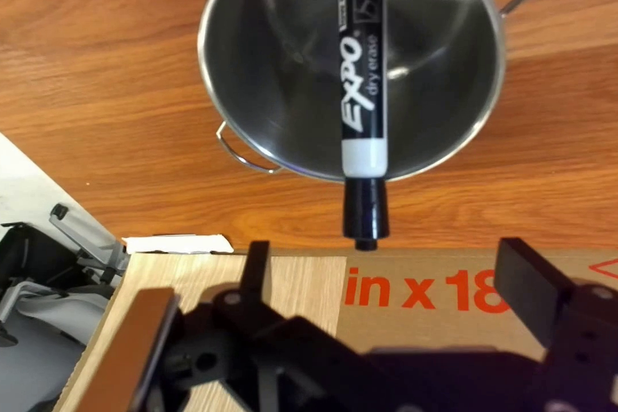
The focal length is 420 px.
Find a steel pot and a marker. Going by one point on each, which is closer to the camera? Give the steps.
Steel pot: at (268, 39), depth ≈ 18.3 cm
Marker: at (359, 62), depth ≈ 13.9 cm
Comparison: 13.9 < 18.3
Answer: marker
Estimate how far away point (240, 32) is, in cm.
16.7
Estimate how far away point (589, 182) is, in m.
0.23
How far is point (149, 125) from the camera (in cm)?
27.2
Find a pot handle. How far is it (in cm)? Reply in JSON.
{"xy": [255, 166], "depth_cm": 27.4}
